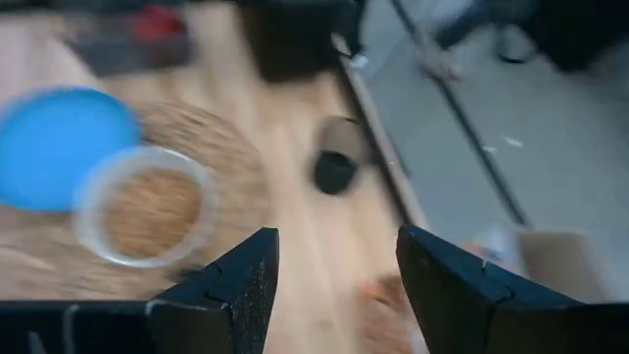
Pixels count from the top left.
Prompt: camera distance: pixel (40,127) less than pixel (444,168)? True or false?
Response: true

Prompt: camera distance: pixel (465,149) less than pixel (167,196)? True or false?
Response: false

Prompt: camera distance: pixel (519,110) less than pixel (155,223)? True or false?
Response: false

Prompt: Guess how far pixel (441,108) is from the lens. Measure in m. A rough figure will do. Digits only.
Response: 1.7

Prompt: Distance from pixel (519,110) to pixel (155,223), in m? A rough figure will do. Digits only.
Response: 2.0

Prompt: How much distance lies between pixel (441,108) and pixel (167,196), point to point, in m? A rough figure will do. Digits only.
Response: 1.7

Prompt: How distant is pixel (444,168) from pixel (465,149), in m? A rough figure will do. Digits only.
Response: 0.2

